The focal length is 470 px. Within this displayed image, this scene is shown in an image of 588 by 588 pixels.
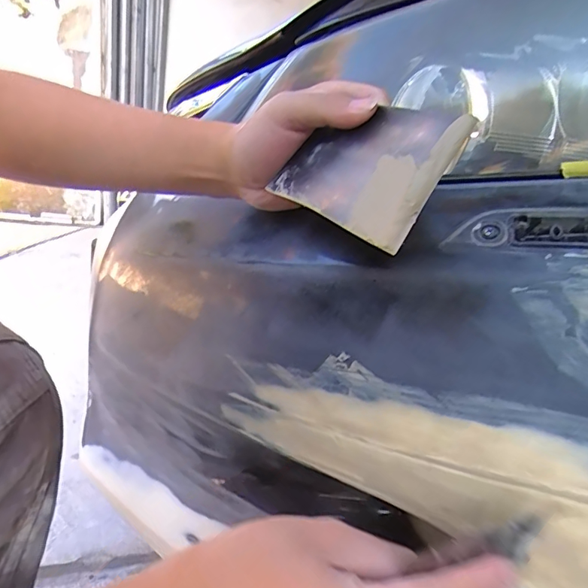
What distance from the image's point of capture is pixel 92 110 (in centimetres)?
36.0

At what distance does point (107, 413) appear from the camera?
1.903 feet

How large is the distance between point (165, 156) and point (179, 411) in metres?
0.248

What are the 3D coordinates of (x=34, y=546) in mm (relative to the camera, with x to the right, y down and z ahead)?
(-158, 153, 284)

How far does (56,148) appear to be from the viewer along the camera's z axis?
365 mm

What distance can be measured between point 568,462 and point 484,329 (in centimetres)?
8.0

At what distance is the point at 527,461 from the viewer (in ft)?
0.825

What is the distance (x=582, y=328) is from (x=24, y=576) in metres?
0.355

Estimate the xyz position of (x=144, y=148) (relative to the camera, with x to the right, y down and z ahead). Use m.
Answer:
(-0.115, -0.112, 0.360)

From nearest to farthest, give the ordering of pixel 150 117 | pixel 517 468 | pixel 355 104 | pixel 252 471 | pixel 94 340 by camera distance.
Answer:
pixel 517 468, pixel 355 104, pixel 150 117, pixel 252 471, pixel 94 340

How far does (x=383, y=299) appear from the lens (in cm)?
29.2

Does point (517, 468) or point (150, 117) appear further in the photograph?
point (150, 117)

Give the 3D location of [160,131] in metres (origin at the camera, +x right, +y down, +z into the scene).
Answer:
(-0.101, -0.123, 0.354)

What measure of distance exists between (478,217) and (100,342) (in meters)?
0.449

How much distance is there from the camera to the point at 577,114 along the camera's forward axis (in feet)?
1.364

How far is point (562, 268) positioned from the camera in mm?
254

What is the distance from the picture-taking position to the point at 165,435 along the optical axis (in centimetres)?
50.1

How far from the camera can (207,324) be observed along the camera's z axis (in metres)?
0.381

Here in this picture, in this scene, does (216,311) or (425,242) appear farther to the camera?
(216,311)

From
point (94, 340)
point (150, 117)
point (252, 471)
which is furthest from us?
point (94, 340)

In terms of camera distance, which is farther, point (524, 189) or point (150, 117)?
point (150, 117)

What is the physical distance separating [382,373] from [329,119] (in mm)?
159

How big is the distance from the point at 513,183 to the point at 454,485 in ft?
0.617
